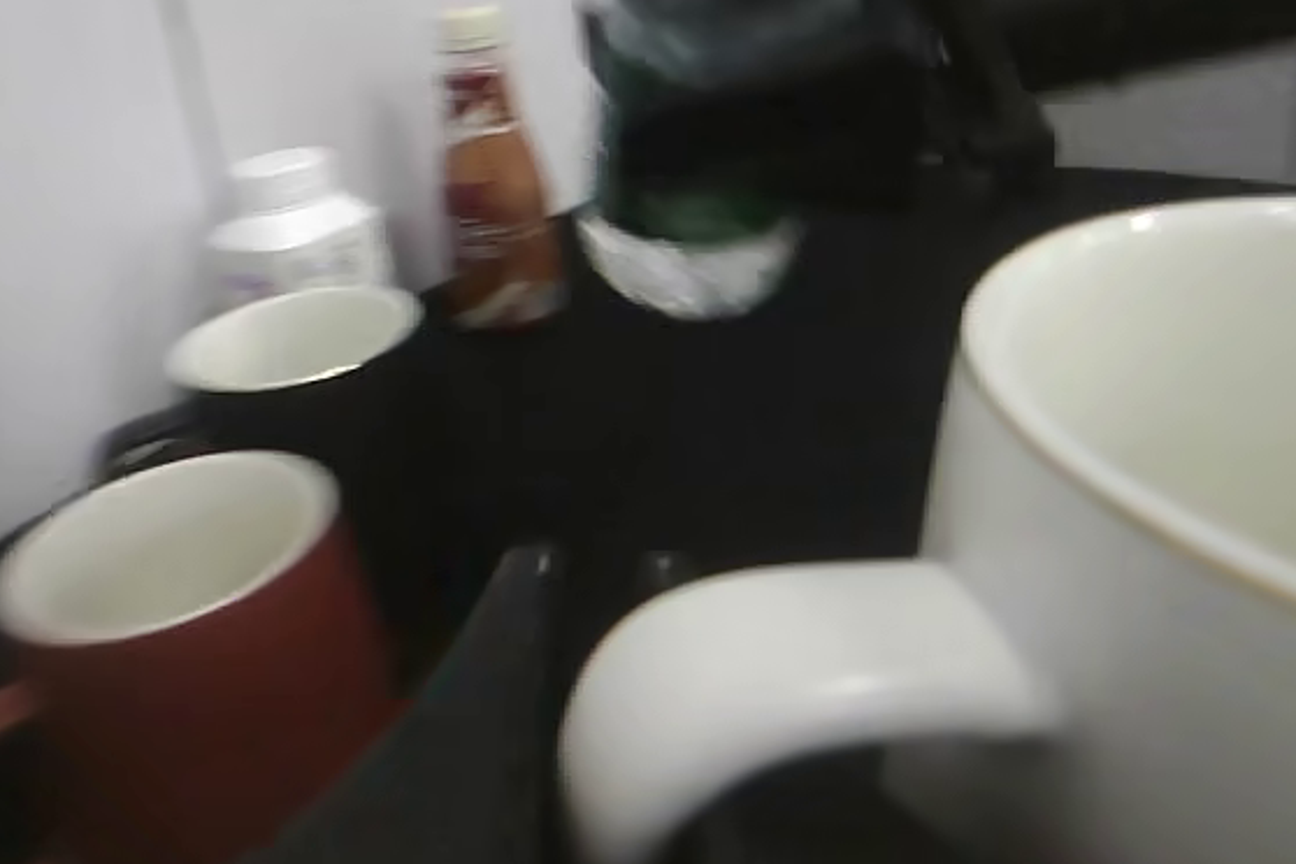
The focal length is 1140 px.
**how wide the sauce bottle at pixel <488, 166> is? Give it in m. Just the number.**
0.05

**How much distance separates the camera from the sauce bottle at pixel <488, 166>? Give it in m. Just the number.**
0.58

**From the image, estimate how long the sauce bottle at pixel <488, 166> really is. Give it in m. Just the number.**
0.16

